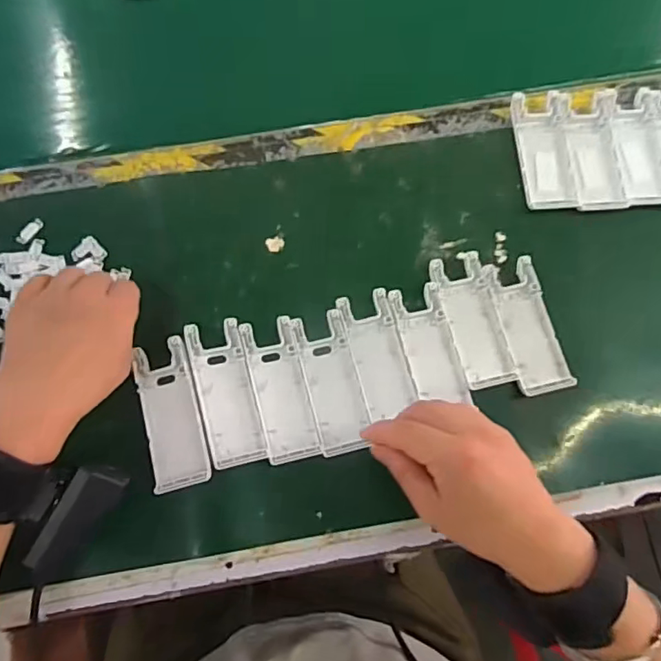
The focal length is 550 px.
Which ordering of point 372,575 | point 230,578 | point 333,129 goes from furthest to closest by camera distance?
point 372,575 > point 333,129 > point 230,578

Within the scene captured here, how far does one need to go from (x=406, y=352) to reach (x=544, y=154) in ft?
0.686

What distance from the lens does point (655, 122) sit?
0.485m

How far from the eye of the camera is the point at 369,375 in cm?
41.3

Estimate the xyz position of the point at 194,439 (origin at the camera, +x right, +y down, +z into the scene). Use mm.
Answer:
(-96, 76, 377)

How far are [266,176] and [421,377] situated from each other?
8.14 inches

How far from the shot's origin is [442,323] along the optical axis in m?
0.426

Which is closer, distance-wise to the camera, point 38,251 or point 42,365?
point 42,365

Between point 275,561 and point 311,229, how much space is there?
25.5 centimetres

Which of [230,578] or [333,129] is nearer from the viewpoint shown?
[230,578]

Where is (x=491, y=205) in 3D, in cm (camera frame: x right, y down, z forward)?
(13.2, -10.2, 46.1)

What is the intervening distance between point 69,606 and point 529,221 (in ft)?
1.469

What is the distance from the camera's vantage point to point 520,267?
17.41 inches

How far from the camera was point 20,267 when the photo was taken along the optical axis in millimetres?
420

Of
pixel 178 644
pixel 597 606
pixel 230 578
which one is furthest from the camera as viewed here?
pixel 178 644

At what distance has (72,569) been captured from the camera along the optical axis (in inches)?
13.67

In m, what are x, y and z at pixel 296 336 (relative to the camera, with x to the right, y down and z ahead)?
(-0.026, 0.004, 0.414)

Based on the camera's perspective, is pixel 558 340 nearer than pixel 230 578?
No

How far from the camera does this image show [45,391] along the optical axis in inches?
12.01

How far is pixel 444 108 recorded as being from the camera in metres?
0.488

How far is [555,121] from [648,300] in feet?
0.551

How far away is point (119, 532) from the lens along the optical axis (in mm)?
364

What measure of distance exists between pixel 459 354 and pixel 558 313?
3.44 inches
